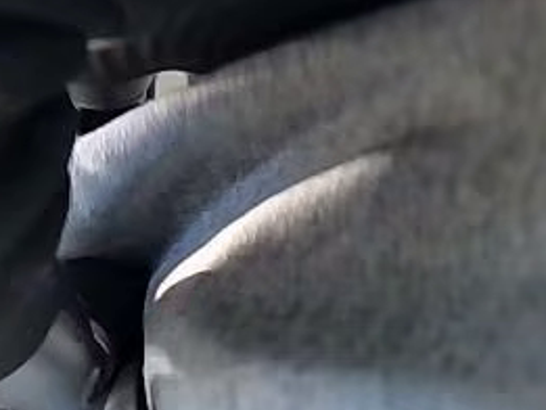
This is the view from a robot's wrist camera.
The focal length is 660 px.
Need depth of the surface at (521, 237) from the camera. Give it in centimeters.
~7.3 centimeters
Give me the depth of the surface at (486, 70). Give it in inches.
~2.9 inches
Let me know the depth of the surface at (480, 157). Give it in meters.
~0.077 meters
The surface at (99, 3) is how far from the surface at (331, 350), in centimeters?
~4.5 centimeters
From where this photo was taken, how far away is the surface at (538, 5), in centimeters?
~7.0 centimeters
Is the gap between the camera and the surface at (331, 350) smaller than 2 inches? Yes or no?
no
